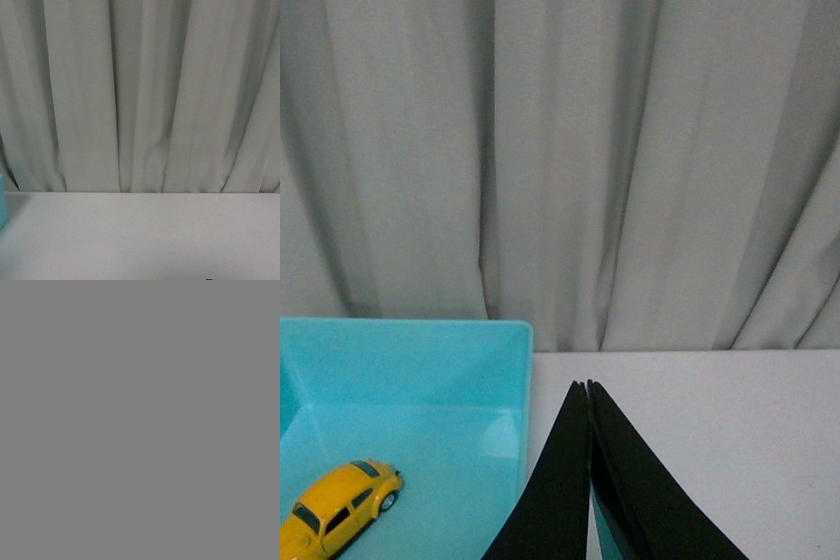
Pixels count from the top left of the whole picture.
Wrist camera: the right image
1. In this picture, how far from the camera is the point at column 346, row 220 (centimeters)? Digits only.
43
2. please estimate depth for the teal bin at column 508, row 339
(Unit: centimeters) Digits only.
41
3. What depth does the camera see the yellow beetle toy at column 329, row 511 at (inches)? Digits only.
12
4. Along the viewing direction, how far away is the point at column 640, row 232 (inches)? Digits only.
17
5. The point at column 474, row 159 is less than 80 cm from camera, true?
yes
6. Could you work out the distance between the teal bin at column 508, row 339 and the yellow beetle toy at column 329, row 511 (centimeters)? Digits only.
19
